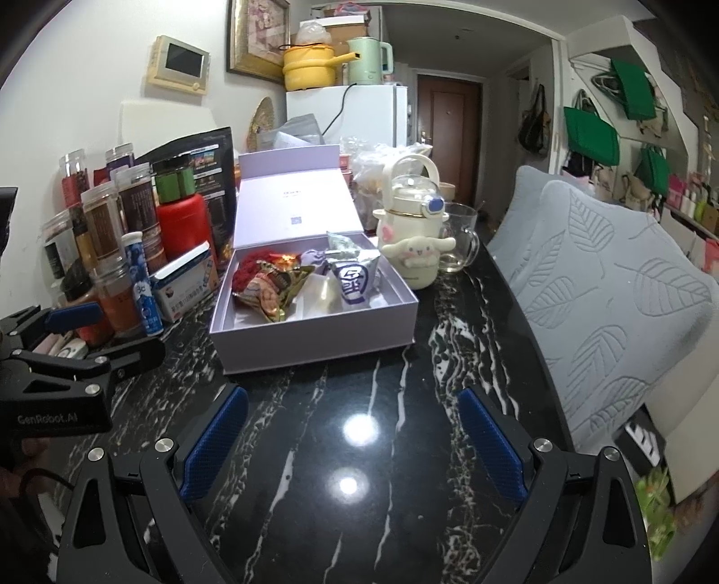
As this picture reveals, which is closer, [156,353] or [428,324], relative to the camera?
[156,353]

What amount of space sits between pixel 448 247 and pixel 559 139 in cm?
182.6

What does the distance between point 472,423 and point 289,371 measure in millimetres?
221

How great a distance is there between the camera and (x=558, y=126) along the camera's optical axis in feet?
3.801

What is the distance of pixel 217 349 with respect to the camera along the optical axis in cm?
25.8

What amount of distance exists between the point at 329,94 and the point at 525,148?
1688mm

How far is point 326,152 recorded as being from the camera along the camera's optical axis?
53.9 centimetres

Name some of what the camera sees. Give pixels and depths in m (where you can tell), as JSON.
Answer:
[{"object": "crinkled gold-green snack packet", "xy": [273, 292], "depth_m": 0.331}, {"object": "glass mug", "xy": [461, 241]}, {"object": "open lilac box", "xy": [315, 347], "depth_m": 0.285}, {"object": "white-and-purple packet", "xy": [352, 281], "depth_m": 0.310}, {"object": "grey leaf-patterned chair", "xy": [606, 288]}, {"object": "plush dog", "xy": [416, 251], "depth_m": 0.348}]

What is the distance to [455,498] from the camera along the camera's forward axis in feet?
0.549

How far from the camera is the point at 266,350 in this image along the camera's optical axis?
0.273 metres

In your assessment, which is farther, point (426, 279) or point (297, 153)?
point (297, 153)

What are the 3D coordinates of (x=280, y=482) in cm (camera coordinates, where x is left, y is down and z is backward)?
(5.9, 14.1, -18.3)

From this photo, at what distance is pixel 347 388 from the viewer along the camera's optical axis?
10.52 inches

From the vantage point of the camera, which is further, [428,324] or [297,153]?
[297,153]

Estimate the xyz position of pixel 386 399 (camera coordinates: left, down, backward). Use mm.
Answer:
(-31, 90, -255)

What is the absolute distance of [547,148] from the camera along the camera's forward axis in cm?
142.6

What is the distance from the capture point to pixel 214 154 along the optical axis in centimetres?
44.2

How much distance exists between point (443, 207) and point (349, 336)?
0.694 feet
